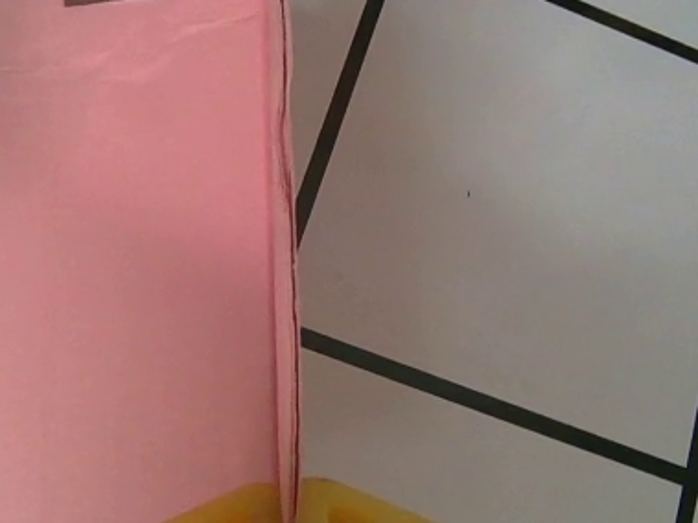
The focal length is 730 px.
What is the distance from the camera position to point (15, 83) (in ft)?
0.397

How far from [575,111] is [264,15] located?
8.8 centimetres

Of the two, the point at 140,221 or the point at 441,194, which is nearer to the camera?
the point at 140,221

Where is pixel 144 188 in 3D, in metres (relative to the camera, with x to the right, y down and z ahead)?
(-0.034, -0.012, 0.118)

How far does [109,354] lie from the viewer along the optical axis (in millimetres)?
115

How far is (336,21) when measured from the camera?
0.167 metres

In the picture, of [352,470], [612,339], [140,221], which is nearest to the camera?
[140,221]

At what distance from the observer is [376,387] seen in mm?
153

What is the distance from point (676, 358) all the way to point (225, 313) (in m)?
0.110

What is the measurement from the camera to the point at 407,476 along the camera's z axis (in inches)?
5.94

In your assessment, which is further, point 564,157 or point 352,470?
point 564,157

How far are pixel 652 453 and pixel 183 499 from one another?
10.6 centimetres

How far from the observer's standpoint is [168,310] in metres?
0.116

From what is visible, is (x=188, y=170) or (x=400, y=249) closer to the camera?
(x=188, y=170)

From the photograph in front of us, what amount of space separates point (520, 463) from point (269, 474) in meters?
0.067

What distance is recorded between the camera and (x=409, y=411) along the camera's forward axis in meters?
0.154

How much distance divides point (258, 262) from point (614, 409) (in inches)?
3.65

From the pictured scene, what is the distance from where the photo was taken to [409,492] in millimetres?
150

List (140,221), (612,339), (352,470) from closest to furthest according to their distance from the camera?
(140,221) < (352,470) < (612,339)

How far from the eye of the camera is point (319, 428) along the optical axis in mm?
148

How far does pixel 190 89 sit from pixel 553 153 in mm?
91

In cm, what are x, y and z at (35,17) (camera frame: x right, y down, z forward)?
(-5.5, -4.3, 12.2)

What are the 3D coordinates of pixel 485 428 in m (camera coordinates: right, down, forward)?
(0.028, 0.035, 0.157)
